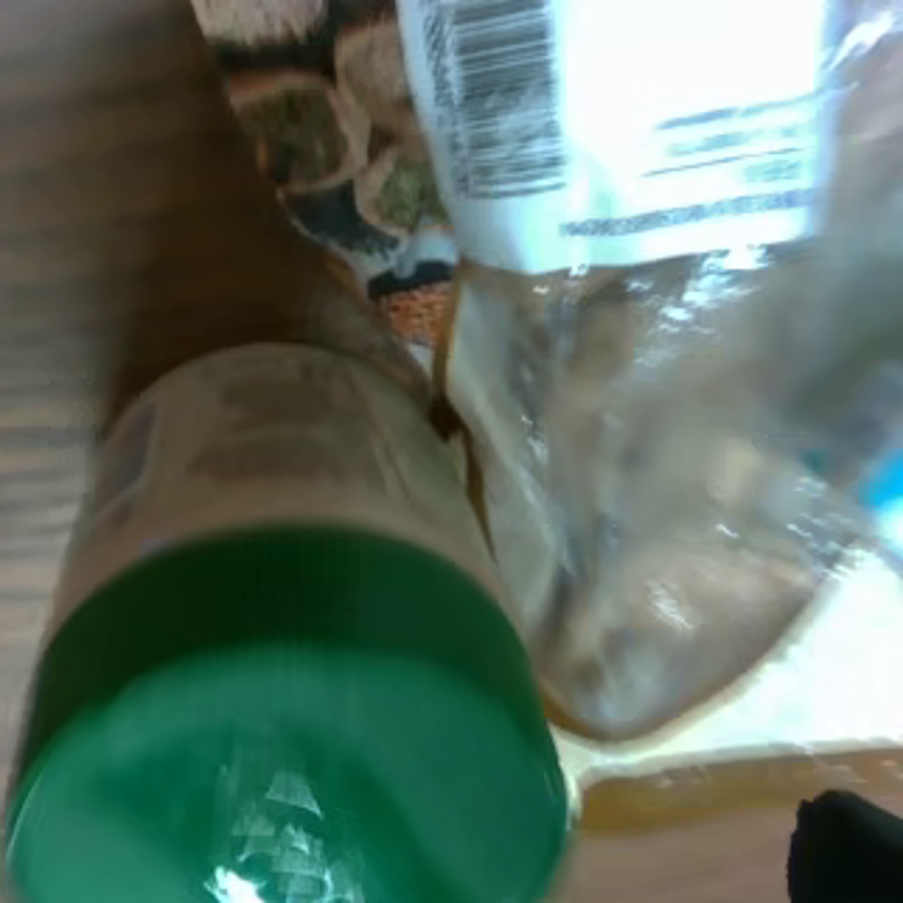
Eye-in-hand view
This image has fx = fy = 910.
What's the distance between the gripper's fingertips and the green lid at x=287, y=811 in mm? Format: JSON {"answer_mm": 7}
